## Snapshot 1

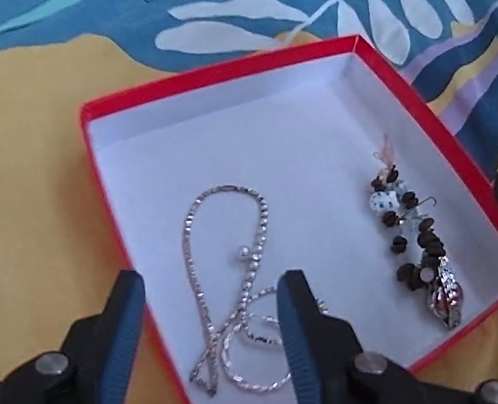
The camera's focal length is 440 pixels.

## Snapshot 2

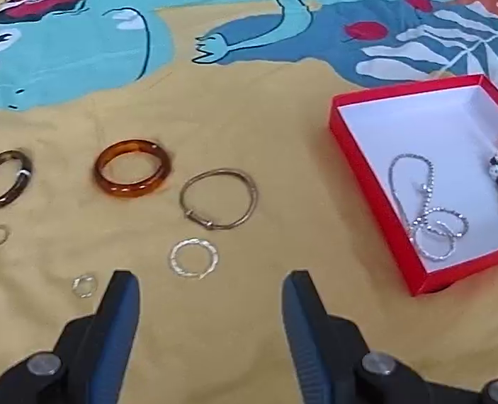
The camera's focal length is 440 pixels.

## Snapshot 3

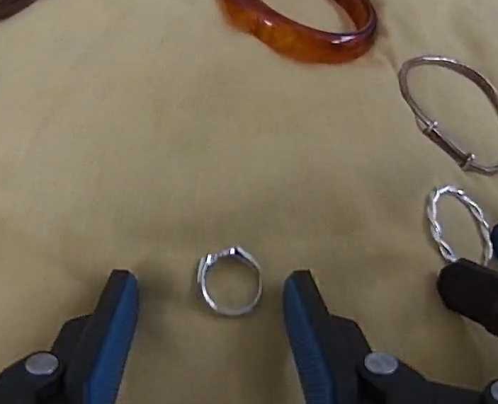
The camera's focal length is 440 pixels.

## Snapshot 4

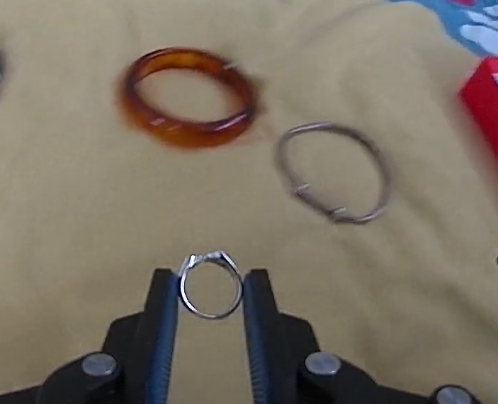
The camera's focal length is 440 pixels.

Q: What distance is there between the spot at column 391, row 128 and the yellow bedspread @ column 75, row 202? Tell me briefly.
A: Looks like 7.5 inches.
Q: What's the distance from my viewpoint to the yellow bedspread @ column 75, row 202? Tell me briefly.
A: Looks like 7.3 inches.
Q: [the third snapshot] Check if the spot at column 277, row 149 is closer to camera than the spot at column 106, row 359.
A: No
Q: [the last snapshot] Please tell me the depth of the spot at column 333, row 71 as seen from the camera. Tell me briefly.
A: I'd say 11.1 inches.
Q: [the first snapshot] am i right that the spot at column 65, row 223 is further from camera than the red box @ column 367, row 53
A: No
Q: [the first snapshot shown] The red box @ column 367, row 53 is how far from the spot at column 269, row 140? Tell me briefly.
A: I'd say 3.9 inches.
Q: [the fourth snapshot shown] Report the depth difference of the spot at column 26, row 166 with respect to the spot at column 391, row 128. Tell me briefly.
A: Estimated -2.9 inches.
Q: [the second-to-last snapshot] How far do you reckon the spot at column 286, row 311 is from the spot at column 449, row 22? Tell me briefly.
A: Roughly 7.7 inches in a straight line.
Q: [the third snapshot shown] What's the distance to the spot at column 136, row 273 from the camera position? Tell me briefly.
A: It's roughly 4.6 inches from the lens.
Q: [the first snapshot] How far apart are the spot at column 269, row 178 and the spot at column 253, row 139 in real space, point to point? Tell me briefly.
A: It comes to 1.2 inches.
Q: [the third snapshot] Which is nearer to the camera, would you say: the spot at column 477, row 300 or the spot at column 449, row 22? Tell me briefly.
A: Pretty sure it's the spot at column 477, row 300.
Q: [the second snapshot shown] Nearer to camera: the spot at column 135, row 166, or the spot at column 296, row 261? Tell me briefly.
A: The spot at column 296, row 261 is in front.
